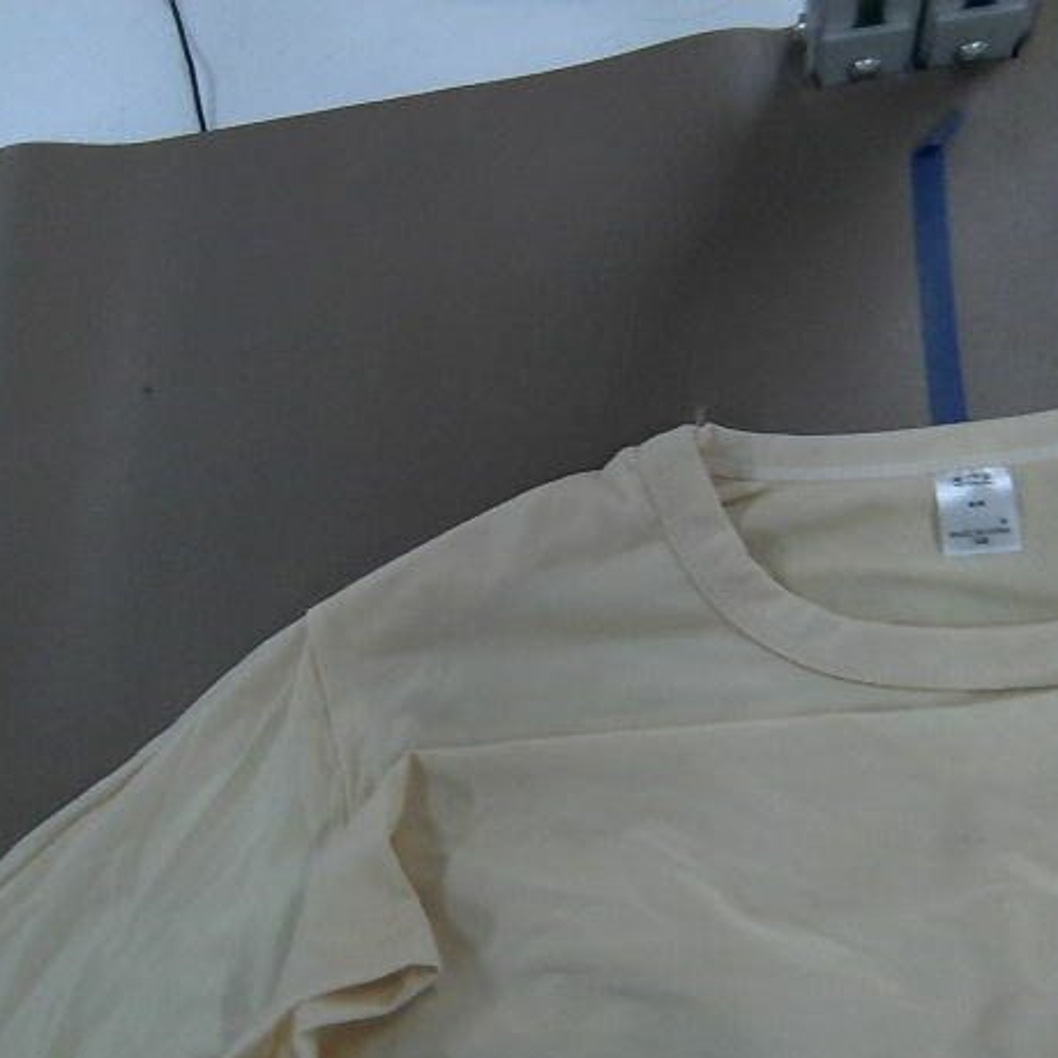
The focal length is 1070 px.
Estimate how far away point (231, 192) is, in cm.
42.4
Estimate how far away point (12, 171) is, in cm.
45.7
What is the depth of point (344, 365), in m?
0.385
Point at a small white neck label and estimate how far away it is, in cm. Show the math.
Position in the image: (976, 505)
Opposite edges: (975, 468), (981, 553)
Size in pixels = sqrt((981 - 975)^2 + (553 - 468)^2) = 85 px
True size: about 2.5 cm
Depth = focal length * true size / size in pixels = 1070 * 2.5 / 85 = 31.5 cm
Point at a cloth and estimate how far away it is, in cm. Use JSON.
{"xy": [678, 784], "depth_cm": 30.6}
